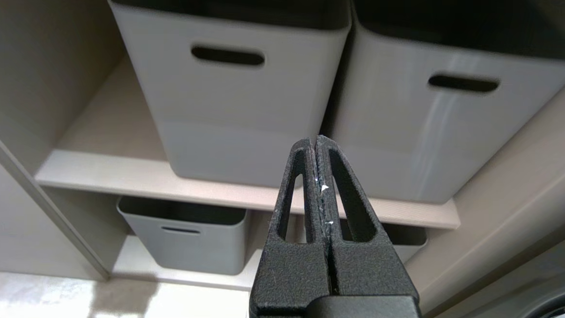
**Checking: how far is pixel column 432, row 206 from the shelves located at column 122, row 122? Use centimetres.**
Roughly 60.4 cm.

**How far away does pixel column 79, row 242 sit from the point where this was shot? Use centimetres.**
Roughly 66.2 cm.

**pixel column 548, row 174 further from lens than the shelves located at column 122, row 122
Return a boolean.**
False

